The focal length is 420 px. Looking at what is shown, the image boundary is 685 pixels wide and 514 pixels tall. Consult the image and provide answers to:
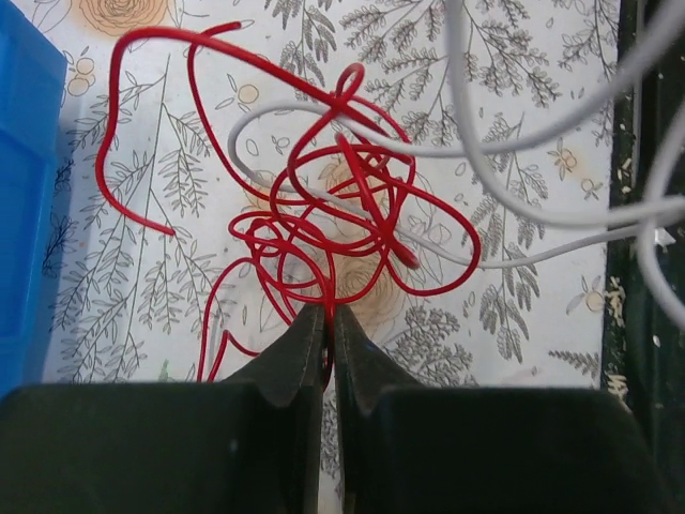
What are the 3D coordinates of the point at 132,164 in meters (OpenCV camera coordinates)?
(-0.089, -0.042, 0.183)

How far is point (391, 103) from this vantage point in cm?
19.0

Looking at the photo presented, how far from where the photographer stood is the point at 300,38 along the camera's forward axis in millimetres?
194

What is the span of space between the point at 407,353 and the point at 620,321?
0.103 m

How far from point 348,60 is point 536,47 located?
3.52 inches

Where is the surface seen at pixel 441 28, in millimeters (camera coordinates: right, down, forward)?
(51, -109, 196)

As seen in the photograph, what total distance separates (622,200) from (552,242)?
0.038 m

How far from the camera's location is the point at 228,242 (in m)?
0.180

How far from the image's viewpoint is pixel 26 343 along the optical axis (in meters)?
0.149

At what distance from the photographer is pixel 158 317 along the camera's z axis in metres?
0.175

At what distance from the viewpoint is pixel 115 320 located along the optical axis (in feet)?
0.570

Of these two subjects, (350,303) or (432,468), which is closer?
(432,468)

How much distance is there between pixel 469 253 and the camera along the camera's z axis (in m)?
0.181

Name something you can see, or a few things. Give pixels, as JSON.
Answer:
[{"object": "white cable", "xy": [474, 160]}]

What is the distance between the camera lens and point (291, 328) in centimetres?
11.3

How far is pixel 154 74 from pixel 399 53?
11.3 centimetres

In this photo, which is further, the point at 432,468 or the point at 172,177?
the point at 172,177
